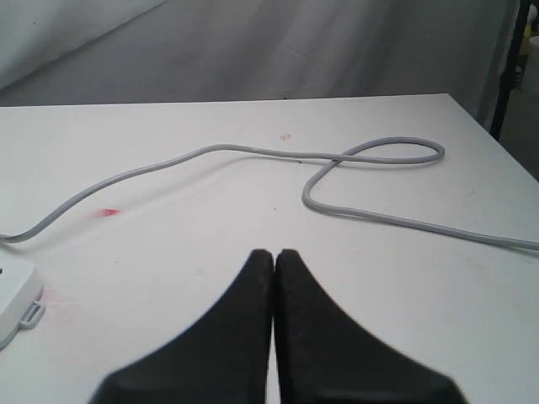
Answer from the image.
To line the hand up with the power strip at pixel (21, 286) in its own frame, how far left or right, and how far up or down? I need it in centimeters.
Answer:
17.5 cm to the left; 9.8 cm down.
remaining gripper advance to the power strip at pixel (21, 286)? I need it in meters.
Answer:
~0.156 m.
